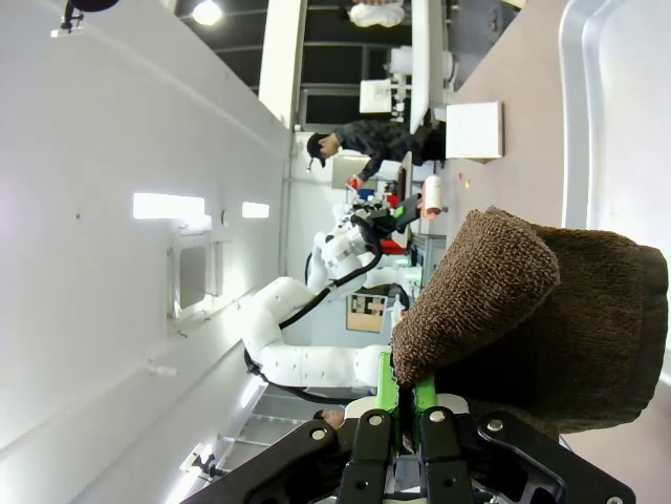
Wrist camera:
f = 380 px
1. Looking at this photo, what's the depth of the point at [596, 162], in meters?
about 0.32 meters
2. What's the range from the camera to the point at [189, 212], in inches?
about 124 inches
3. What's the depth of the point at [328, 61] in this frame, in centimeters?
about 600 centimeters
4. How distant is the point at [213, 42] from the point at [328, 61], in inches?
about 79 inches
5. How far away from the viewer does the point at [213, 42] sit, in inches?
about 215 inches
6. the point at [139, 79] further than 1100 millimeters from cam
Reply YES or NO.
YES
